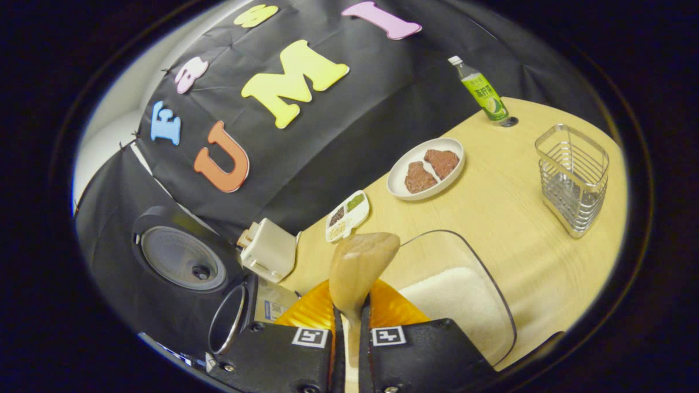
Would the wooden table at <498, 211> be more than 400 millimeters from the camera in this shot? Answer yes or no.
No.
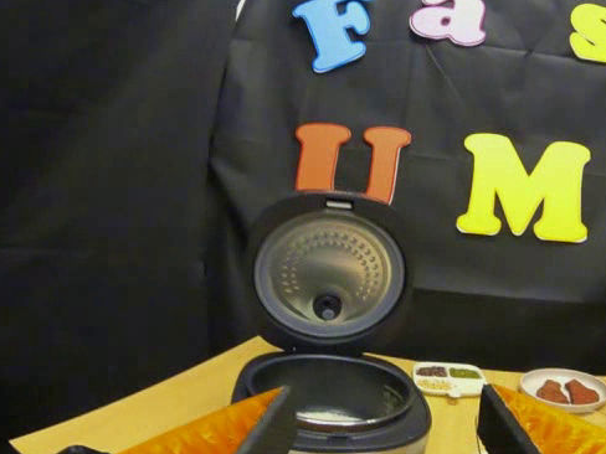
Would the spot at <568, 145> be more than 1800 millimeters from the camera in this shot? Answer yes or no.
No.
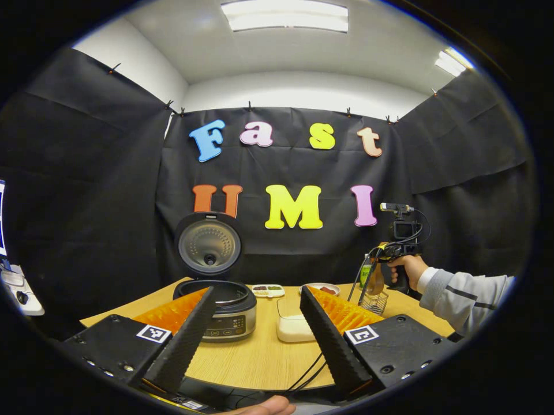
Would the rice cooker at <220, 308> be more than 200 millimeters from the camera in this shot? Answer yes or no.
Yes.
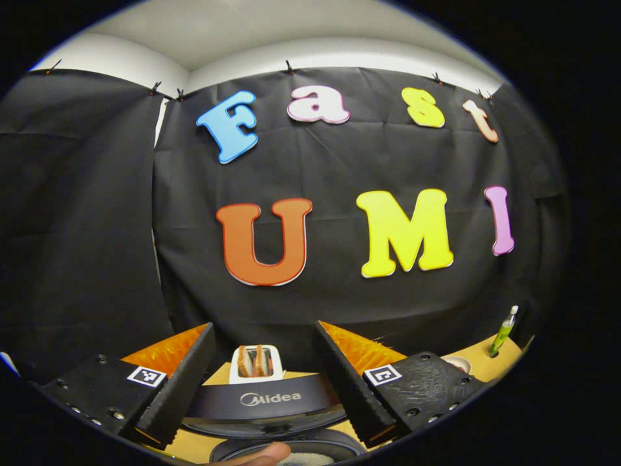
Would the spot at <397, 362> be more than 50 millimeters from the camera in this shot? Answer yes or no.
Yes.
